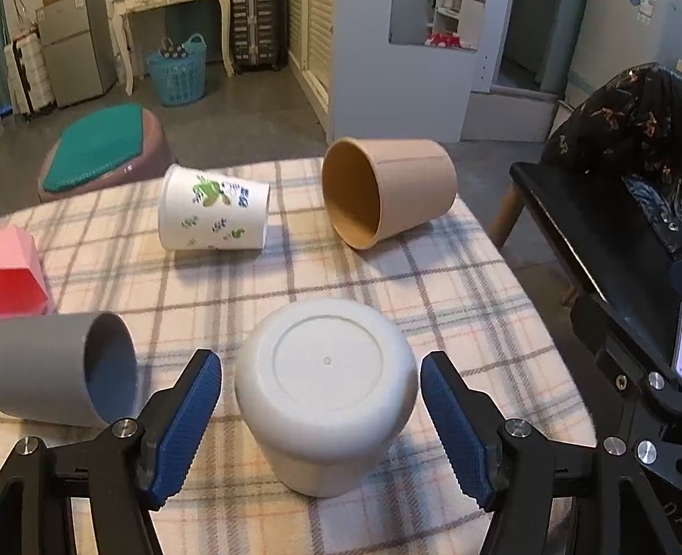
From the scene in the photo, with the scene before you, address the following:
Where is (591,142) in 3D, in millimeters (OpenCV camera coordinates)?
(523, -270, 580)

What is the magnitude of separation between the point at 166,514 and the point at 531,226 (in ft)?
4.366

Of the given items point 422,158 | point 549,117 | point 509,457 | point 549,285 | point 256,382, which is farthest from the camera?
point 549,117

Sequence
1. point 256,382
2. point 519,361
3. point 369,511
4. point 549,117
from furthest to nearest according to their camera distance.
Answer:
1. point 549,117
2. point 519,361
3. point 369,511
4. point 256,382

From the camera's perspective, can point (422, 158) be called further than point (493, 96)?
No

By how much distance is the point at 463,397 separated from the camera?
8.8 cm

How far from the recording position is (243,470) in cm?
18.0

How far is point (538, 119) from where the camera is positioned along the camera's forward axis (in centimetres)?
151.9

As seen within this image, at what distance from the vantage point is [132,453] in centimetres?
6.5

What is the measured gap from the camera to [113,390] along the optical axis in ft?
0.628

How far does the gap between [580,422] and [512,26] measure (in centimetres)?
295.7

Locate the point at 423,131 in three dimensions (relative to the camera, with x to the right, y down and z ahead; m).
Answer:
(0.363, -0.620, 1.441)

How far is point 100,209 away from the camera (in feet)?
1.054

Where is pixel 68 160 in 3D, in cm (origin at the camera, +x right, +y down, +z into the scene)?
(-46.5, -19.8, 46.9)

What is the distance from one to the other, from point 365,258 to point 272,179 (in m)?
0.141

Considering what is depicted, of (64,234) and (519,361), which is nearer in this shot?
(519,361)

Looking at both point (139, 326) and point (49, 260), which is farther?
point (49, 260)

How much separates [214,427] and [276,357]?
0.364ft

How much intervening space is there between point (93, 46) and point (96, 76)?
22.7 centimetres

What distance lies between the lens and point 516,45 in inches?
82.36

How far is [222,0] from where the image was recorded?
62.87 inches

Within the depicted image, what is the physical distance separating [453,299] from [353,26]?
115.1 centimetres

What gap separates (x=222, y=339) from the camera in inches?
9.33
